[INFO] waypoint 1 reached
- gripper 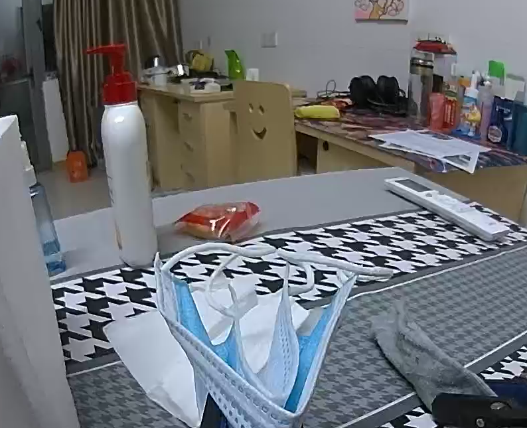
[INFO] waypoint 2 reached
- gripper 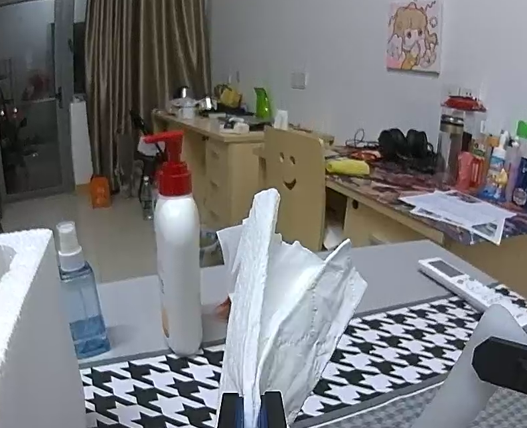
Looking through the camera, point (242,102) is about 308 cm away.
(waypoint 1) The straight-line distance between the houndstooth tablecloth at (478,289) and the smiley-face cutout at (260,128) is 100 cm.
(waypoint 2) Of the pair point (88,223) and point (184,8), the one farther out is point (184,8).
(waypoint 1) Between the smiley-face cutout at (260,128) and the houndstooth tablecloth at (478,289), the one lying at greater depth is the smiley-face cutout.
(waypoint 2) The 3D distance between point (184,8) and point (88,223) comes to 217 cm.
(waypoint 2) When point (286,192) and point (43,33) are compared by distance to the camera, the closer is point (286,192).
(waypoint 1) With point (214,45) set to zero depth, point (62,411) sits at -280 cm.
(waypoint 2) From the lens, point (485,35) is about 116 cm away.
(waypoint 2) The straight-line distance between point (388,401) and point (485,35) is 133 cm.
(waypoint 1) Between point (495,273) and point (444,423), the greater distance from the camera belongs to point (495,273).
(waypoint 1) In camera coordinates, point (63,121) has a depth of 341 cm.
